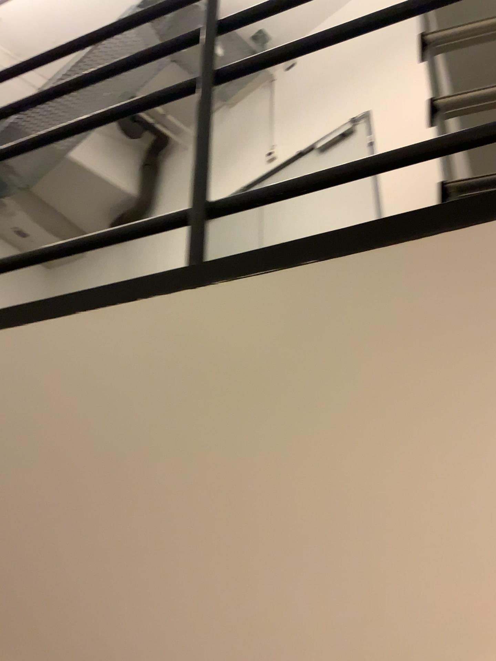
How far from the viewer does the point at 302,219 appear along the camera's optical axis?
12.0 feet

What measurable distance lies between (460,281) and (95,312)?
610 mm

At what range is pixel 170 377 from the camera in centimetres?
85

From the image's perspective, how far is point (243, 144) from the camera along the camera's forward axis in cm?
463

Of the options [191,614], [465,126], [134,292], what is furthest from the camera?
[465,126]

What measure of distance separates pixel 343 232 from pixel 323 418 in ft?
0.96

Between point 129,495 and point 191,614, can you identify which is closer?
point 191,614

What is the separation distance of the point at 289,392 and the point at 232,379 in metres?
0.09

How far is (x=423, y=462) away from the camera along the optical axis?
652 mm

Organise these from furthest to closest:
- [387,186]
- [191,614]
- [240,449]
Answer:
[387,186], [240,449], [191,614]

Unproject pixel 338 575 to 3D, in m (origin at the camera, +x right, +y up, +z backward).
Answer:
(0.10, -0.29, -0.63)

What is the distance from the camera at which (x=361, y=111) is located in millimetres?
3730

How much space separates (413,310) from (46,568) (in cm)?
63

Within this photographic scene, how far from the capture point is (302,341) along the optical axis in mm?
792

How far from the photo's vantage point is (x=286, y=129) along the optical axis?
4.26 m

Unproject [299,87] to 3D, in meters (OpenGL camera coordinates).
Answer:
(0.41, 1.84, -4.30)

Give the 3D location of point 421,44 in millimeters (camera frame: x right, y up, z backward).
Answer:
(419, 673, -1328)

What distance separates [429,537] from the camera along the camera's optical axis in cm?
62

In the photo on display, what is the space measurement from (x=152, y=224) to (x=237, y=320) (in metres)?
0.36

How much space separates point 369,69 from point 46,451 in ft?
12.1

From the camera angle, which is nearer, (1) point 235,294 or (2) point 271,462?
(2) point 271,462

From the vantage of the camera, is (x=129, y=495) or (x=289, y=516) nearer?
(x=289, y=516)

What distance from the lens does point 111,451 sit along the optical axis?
2.73ft
